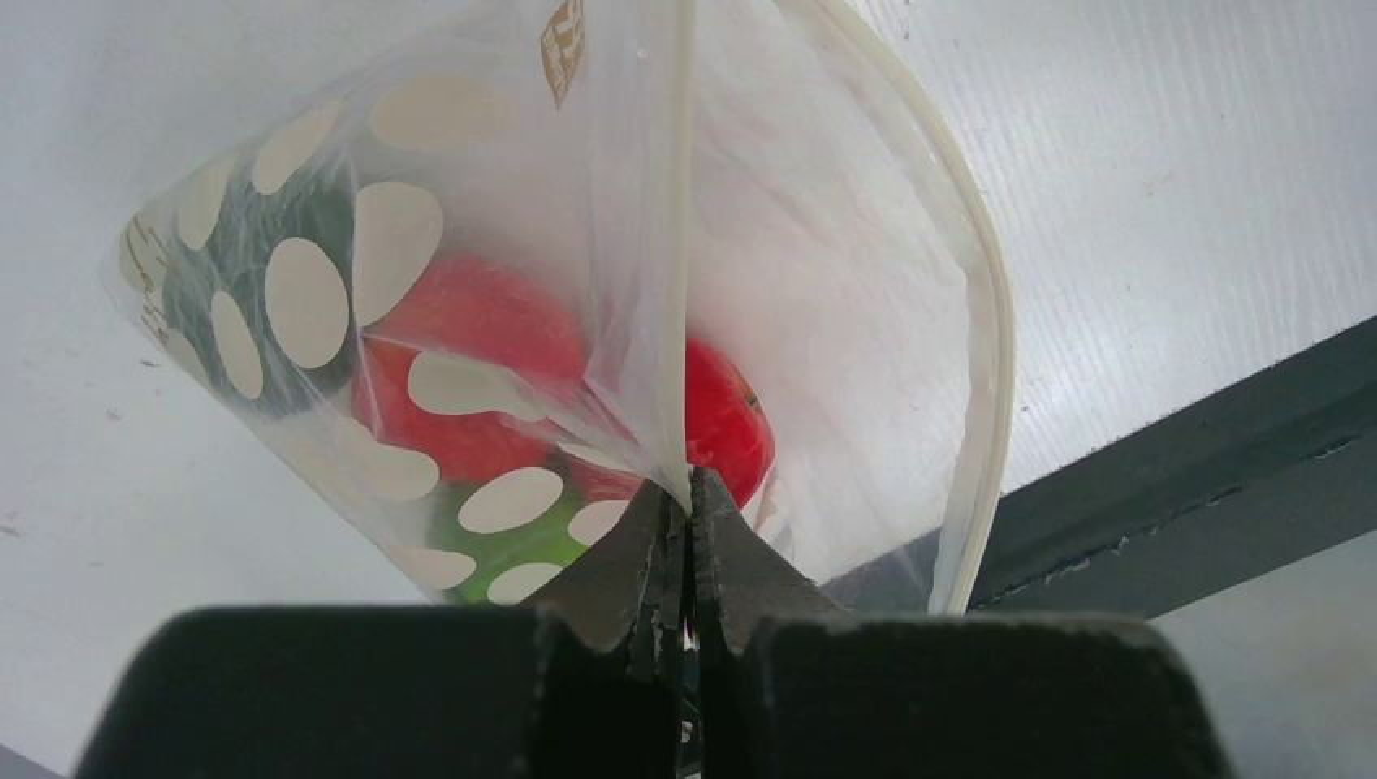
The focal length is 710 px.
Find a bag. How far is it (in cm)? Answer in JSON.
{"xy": [614, 177], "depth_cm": 25.6}
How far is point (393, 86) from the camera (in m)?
0.241
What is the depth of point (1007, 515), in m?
0.342
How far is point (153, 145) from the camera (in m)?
0.251
